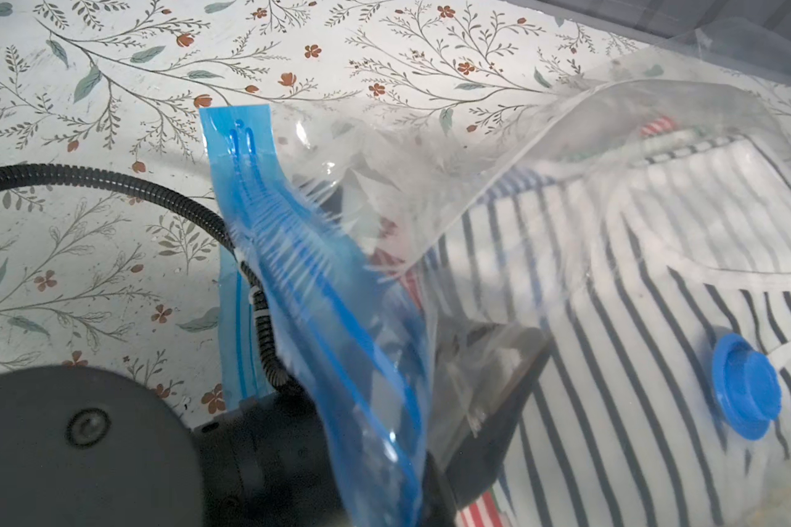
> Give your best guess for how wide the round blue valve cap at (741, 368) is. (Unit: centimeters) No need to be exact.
3 cm
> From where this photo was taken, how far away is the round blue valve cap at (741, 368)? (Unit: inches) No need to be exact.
9 in
